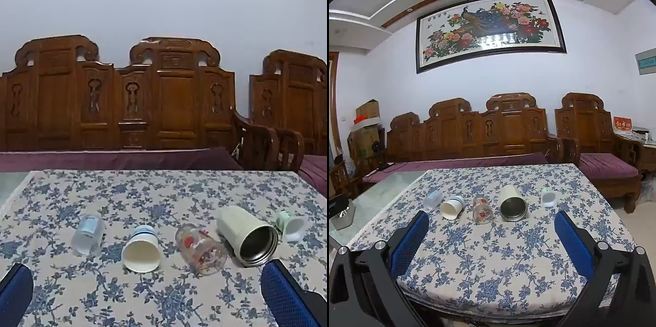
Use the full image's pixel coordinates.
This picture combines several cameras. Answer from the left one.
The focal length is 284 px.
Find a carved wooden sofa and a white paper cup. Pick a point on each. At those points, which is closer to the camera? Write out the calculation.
Carved wooden sofa: pixel (79, 111), depth ≈ 156.9 cm
White paper cup: pixel (142, 254), depth ≈ 50.6 cm
Compare the depths: 50.6 < 156.9
Answer: white paper cup
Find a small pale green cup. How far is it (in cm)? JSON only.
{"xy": [290, 226], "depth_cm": 60.3}
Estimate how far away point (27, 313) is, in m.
0.397
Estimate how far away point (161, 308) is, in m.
0.430
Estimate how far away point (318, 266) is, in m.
0.507
